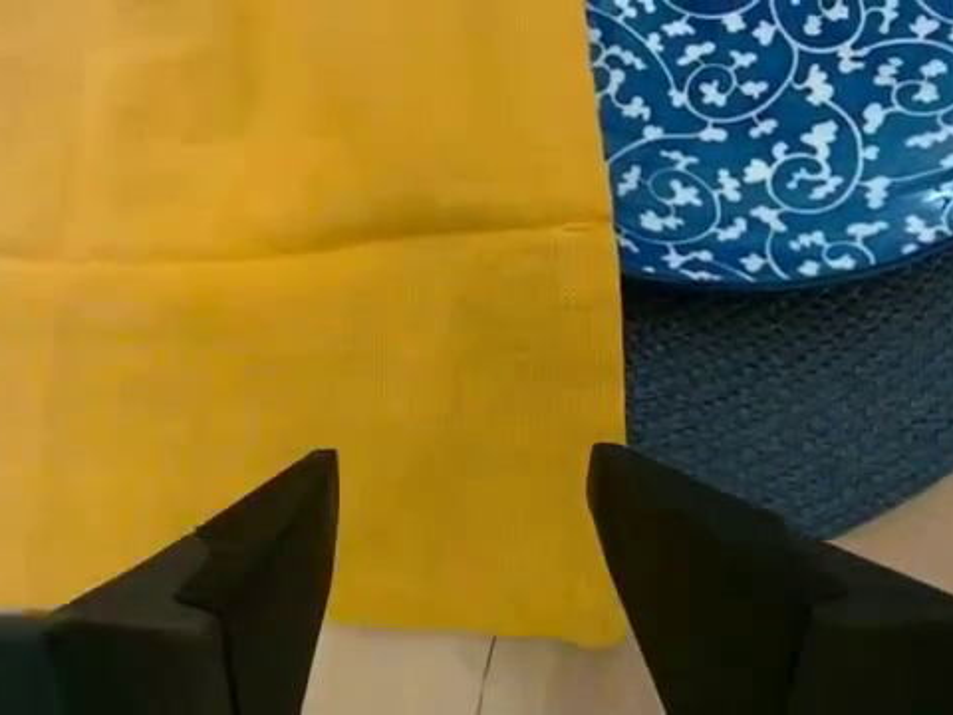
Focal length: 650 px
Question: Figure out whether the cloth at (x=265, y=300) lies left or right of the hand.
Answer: Left

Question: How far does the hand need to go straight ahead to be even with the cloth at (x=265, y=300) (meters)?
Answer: 0.091 m

